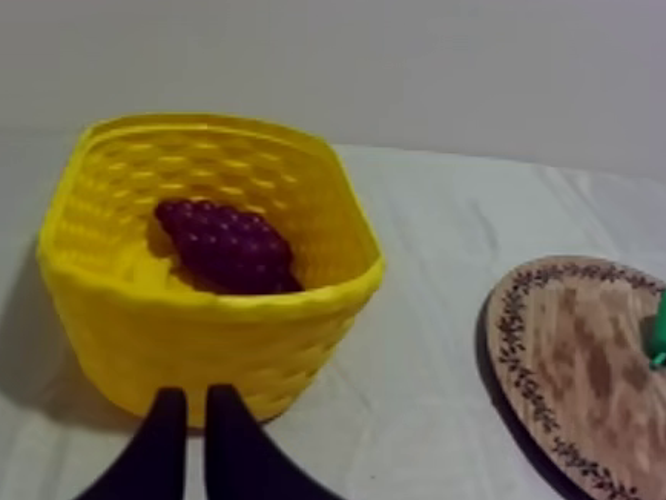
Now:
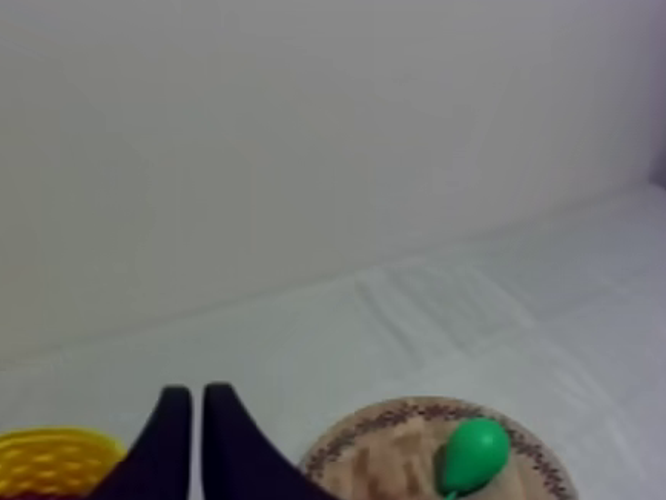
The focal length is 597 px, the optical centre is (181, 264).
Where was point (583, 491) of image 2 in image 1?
out of view
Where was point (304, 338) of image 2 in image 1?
[513, 194]
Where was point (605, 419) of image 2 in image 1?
out of view
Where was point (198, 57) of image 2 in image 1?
out of view
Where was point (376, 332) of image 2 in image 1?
[585, 212]
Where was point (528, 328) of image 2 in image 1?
out of view
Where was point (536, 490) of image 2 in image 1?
out of view
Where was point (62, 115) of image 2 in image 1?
out of view
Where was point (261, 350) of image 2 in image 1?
[468, 189]
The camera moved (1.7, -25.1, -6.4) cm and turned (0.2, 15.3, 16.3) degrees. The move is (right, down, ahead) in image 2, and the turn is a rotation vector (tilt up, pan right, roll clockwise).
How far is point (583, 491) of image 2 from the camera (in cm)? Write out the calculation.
In image 1: out of view, so can't triangulate
Depth by eye ≈ 48.5 cm
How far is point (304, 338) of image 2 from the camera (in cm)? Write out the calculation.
In image 1: (513, 194)
Lens distortion: too large to triangulate
Depth by eye ≈ 74.2 cm
